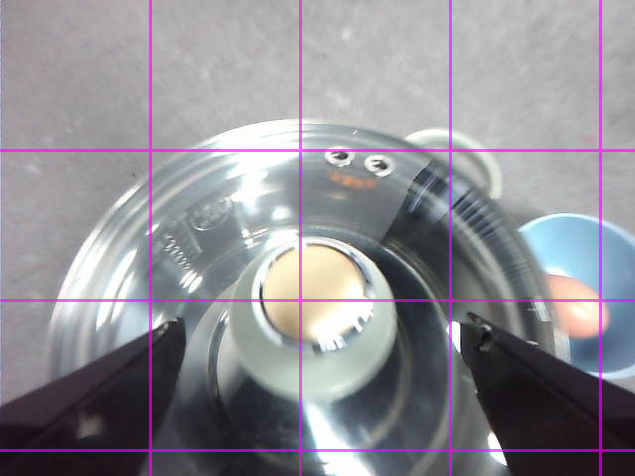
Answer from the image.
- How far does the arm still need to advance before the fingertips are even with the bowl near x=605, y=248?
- Roughly 7.9 in ahead of the tips.
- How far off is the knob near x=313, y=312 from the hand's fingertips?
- 1.2 in in a straight line.
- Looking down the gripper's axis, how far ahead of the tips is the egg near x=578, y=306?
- Roughly 6.8 in.
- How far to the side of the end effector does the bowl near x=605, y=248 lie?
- Maybe 8.3 in right.
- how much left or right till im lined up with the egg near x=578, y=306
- Just about 7.2 in right.
